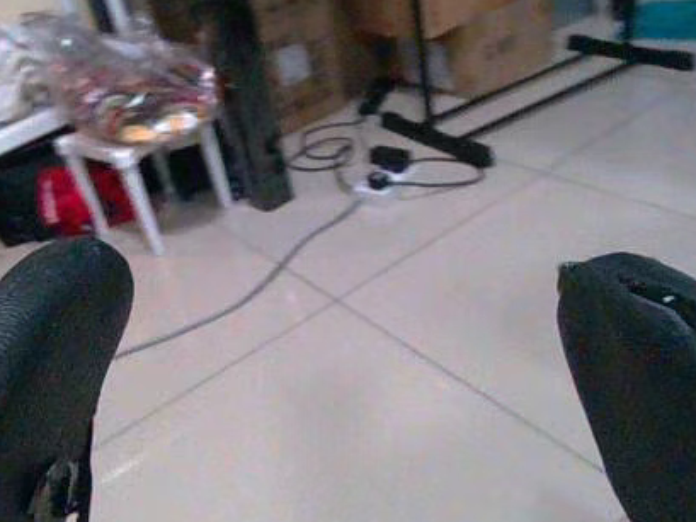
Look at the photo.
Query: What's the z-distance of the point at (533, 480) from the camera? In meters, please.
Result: 0.895
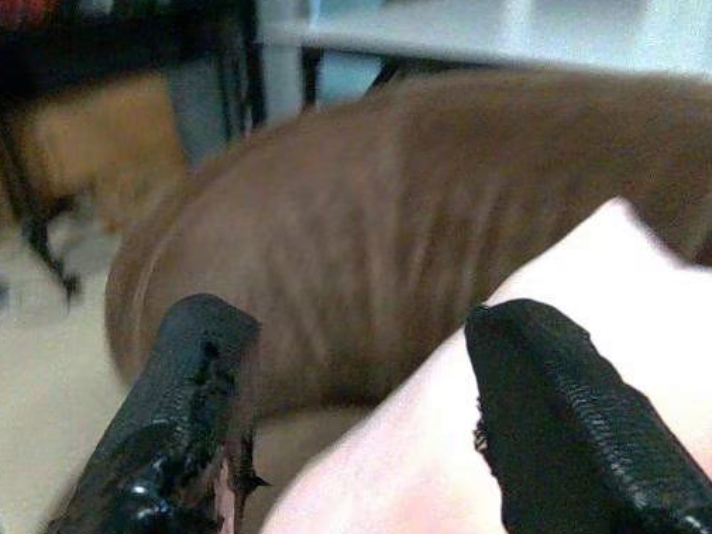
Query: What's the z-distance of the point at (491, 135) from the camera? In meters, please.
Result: 0.525
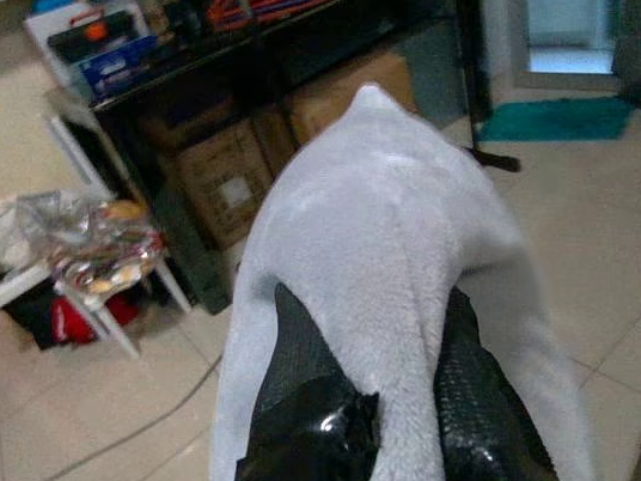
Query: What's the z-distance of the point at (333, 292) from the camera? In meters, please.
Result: 0.066
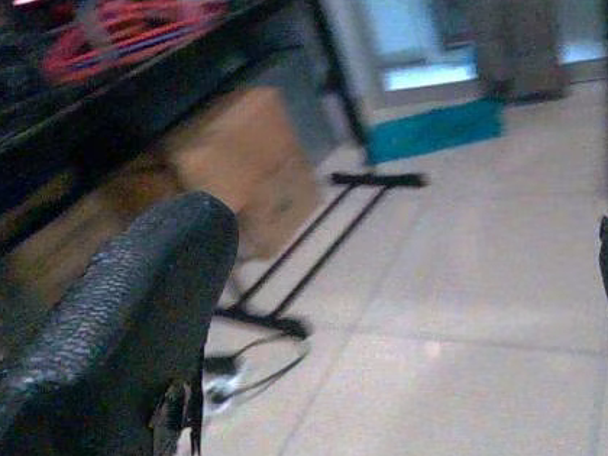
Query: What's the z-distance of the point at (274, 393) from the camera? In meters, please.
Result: 1.302
